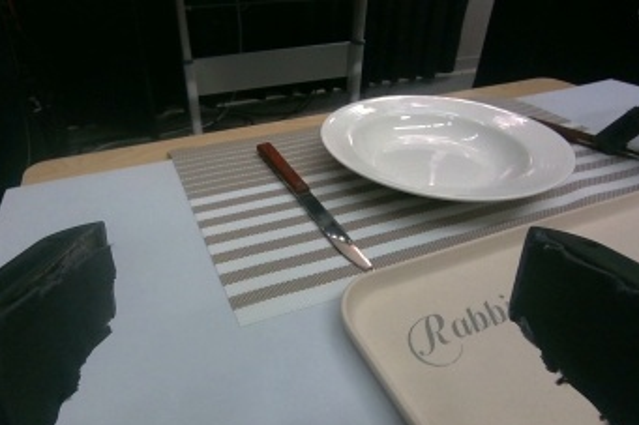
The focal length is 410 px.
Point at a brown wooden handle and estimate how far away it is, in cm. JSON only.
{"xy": [268, 154], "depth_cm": 40.2}
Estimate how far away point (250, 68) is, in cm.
173.4
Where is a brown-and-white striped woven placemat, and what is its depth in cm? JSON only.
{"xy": [283, 270], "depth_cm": 28.0}
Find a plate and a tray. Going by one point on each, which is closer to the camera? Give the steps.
Plate: pixel (448, 148), depth ≈ 40.6 cm
Tray: pixel (476, 394), depth ≈ 20.0 cm
Compare the depths: 20.0 < 40.6
Answer: tray
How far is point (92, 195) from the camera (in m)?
0.367
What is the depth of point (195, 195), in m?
0.360
